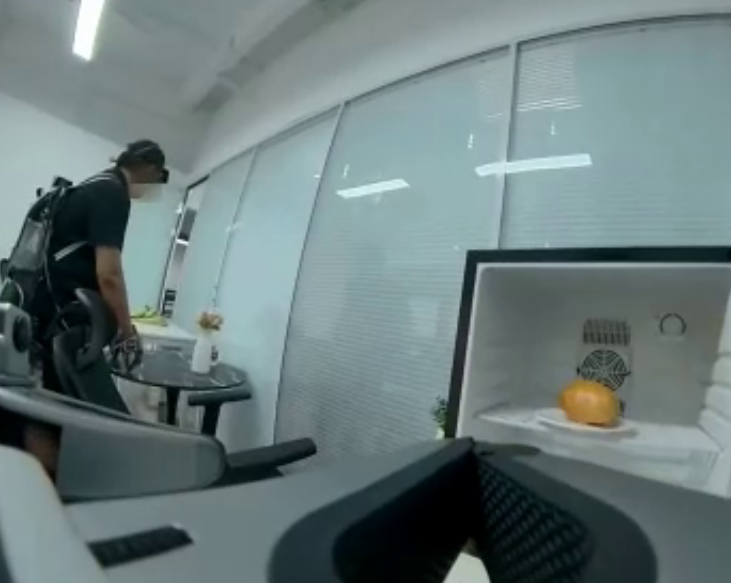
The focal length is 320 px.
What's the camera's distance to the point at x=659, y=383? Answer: 38.9 cm from the camera.
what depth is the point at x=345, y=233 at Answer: I'd estimate 154.5 cm.
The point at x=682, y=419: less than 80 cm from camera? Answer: yes
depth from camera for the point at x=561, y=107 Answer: The depth is 88.1 cm.
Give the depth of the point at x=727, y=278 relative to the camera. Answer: I'd estimate 22.7 cm.
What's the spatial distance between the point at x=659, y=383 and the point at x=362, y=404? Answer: That's roughly 106.1 cm.
